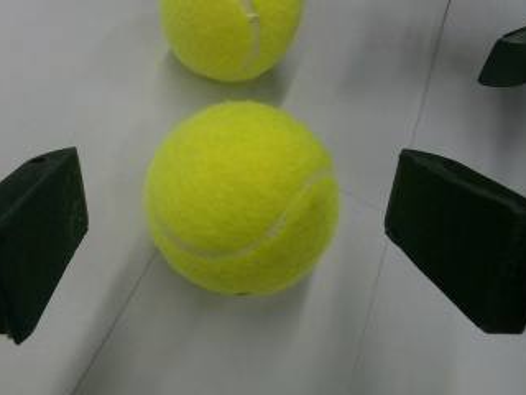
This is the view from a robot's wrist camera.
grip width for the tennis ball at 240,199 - 61mm
